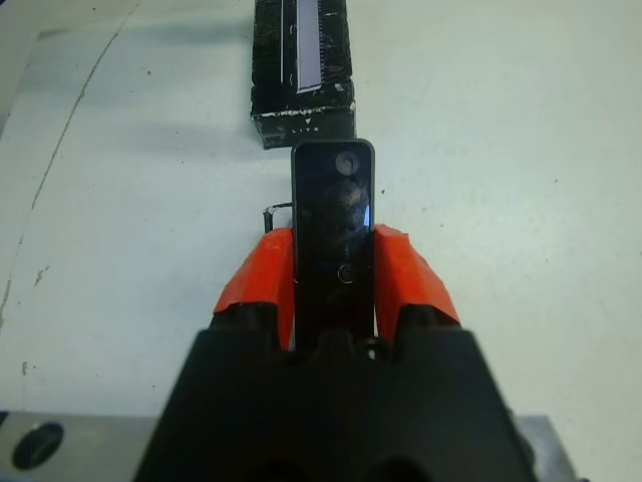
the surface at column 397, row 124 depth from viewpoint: 16.9 cm
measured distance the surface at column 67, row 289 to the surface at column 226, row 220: 9.4 cm
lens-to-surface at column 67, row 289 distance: 16.1 cm
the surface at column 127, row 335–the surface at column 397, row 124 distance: 18.2 cm
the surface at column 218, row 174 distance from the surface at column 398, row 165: 10.2 cm
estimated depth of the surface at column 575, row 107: 16.1 cm
